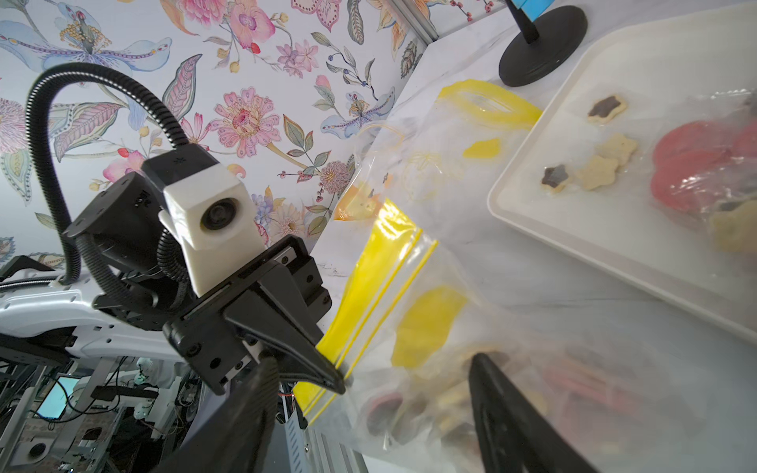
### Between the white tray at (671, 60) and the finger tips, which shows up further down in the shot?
The finger tips

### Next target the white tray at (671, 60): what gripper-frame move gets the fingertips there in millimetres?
Right: 275 mm, then up: 107 mm, then forward: 220 mm

